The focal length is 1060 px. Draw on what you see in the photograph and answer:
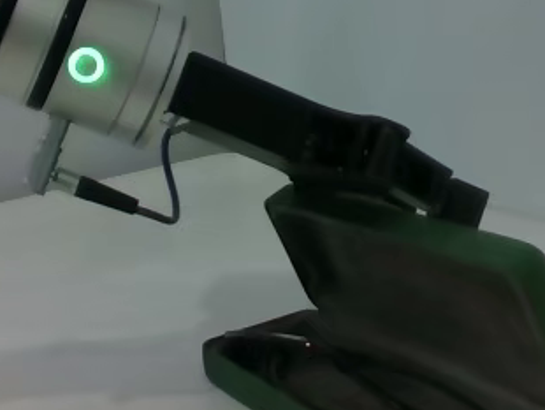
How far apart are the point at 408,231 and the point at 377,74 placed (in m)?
0.385

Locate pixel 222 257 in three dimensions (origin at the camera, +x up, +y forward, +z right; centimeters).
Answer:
(-3.2, 65.0, -3.0)

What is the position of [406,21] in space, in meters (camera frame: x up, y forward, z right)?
(0.126, 0.730, 0.093)

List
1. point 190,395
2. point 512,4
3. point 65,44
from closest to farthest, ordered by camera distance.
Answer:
1. point 65,44
2. point 190,395
3. point 512,4

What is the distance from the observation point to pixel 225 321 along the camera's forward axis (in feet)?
1.798

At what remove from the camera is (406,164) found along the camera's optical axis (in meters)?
0.406

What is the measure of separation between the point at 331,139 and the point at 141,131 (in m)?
0.072

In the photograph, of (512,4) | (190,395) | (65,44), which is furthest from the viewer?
(512,4)

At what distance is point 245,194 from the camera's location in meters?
0.796

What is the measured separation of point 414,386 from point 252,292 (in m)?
0.178

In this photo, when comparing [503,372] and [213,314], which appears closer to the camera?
[503,372]

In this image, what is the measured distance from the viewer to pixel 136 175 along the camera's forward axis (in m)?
0.894

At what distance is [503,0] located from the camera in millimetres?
649

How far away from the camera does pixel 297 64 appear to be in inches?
33.48

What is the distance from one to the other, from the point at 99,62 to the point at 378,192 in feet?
0.385

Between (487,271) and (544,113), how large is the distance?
0.977 feet

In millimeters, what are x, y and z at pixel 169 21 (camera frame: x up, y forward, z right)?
(67, 388, -38)

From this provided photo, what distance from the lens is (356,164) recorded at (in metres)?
0.401

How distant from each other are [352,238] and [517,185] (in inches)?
11.47

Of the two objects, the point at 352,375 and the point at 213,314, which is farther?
the point at 213,314

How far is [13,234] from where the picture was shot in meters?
0.734

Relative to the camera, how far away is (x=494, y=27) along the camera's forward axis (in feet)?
2.168

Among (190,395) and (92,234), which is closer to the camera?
(190,395)
